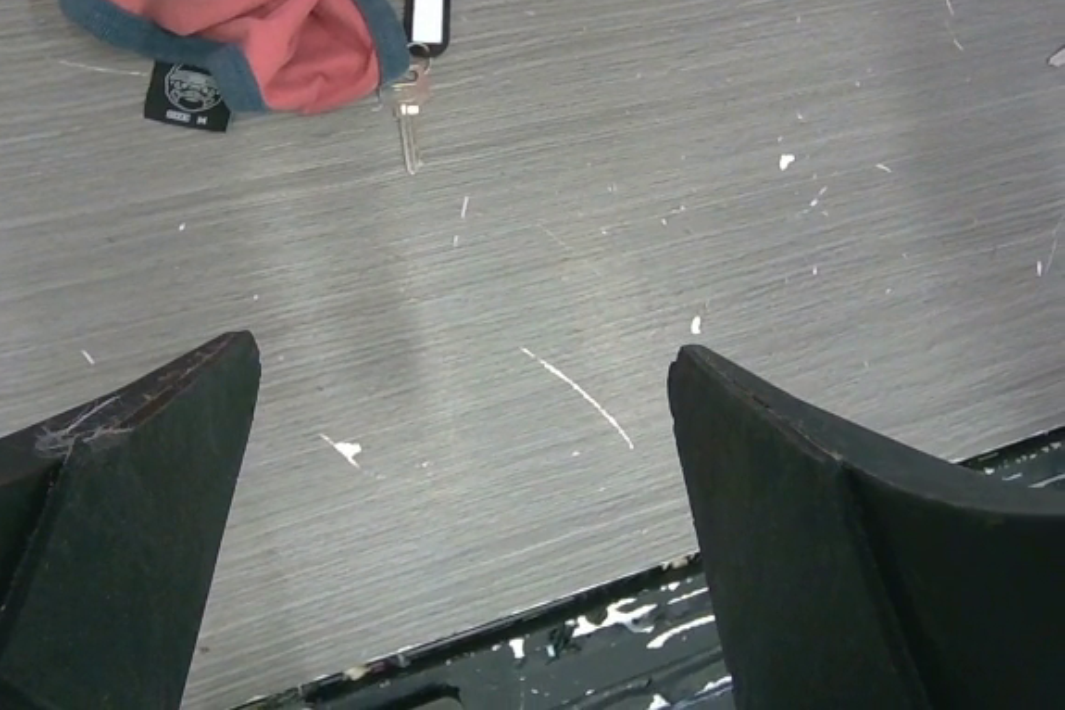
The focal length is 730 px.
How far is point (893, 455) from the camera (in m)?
0.088
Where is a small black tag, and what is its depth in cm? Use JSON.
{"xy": [182, 93], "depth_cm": 32.7}
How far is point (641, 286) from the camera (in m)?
0.376
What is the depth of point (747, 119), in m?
0.395
